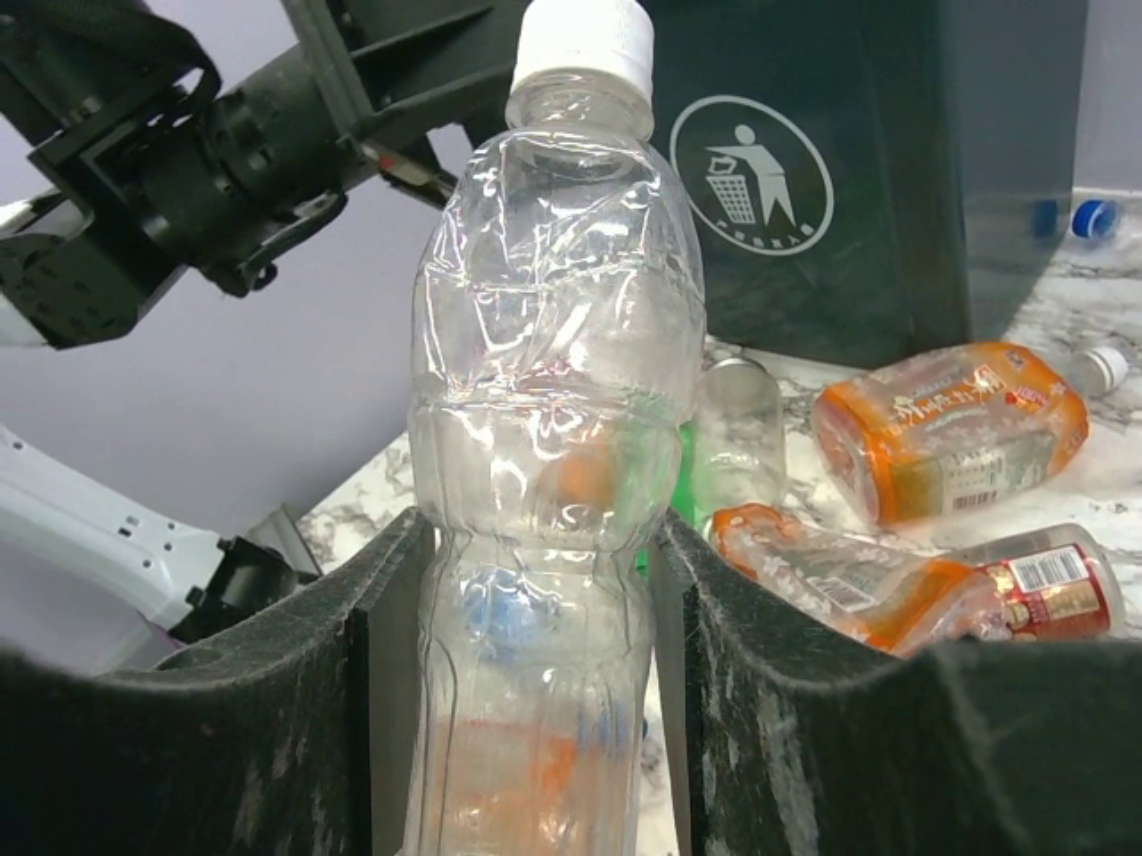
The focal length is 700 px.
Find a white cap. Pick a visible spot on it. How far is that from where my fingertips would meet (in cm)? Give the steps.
Where the fingertips would meet: pixel (548, 525), depth ≈ 14.9 cm
White cap: pixel (568, 34), depth ≈ 13.8 cm
Ahead = object depth - fingertip depth = 13.8 - 14.9 = -1.1 cm
Right of the fingertips ≈ 0.4 cm
Down from the fingertips ≈ -9.9 cm
Total distance = √(ahead² + right² + down²) = √((-1.1)² + 0.4² + (-9.9)²) = 10.0 cm
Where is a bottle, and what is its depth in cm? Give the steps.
Pixel: (561, 320)
Edge pixels: (410, 424), (676, 432)
Size in pixels = √((676 - 410)² + (432 - 424)²) = 266 px
Real size ≈ 5.0 cm
Distance from the camera = focal length · real size / size in pixels = 700 · 5.0 / 266 = 13.2 cm
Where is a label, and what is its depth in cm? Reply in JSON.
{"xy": [1053, 592], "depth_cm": 35.2}
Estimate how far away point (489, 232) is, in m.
0.132
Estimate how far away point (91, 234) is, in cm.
29.2
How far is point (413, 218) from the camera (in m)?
0.812
